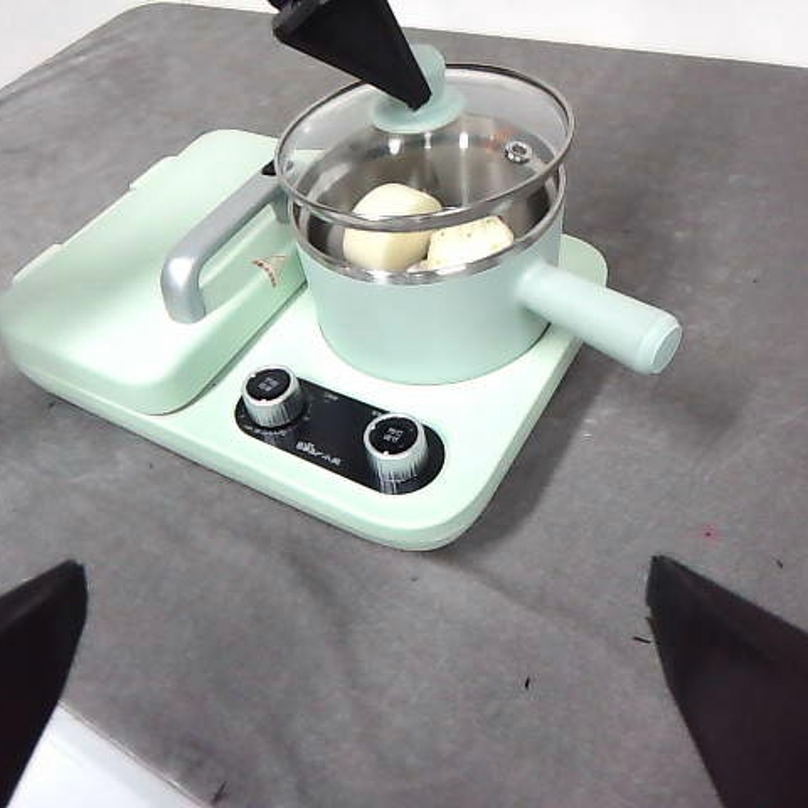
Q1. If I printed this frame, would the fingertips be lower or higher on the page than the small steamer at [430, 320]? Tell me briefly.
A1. In the frame, the fingertips appear lower than the small steamer at [430, 320].

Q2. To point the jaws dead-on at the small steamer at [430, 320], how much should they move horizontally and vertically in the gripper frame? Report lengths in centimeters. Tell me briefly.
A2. Shift 3.4 cm to the right and 3.5 cm down.

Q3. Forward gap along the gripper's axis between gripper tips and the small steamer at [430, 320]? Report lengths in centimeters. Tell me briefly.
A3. Looks like 29.1 cm.

